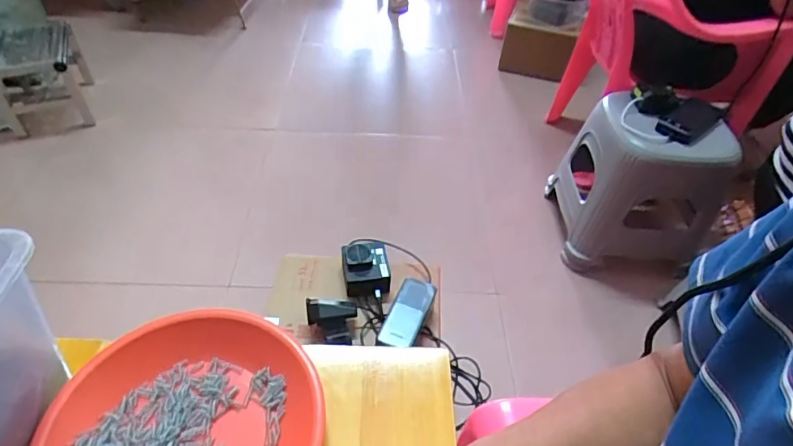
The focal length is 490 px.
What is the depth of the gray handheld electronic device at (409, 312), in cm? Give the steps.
Edges: (423, 281), (392, 346)
True span ≈ 10.7 cm
Span in pixels = √((423 − 392)² + (346 − 281)²) = 72 px
Depth = focal length × true span ÷ span in pixels = 490 × 10.7 ÷ 72 = 72.8 cm
